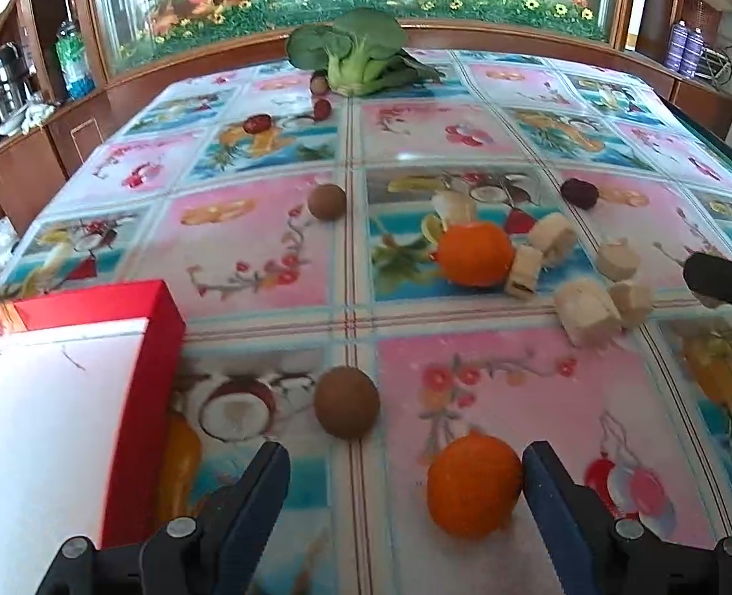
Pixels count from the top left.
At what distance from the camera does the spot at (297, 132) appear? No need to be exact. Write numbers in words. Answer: thirty-three centimetres
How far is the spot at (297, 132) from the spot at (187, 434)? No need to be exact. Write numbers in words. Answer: twenty-eight centimetres
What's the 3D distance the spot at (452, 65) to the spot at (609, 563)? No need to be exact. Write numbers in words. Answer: fifty-five centimetres
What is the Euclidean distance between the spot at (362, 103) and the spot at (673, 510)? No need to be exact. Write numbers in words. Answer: forty-one centimetres
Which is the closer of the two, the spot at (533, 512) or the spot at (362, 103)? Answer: the spot at (533, 512)
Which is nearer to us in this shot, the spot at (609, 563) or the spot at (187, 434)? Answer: the spot at (609, 563)
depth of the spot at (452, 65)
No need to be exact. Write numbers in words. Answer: forty-six centimetres
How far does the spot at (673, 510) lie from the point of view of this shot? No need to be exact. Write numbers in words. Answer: ten centimetres
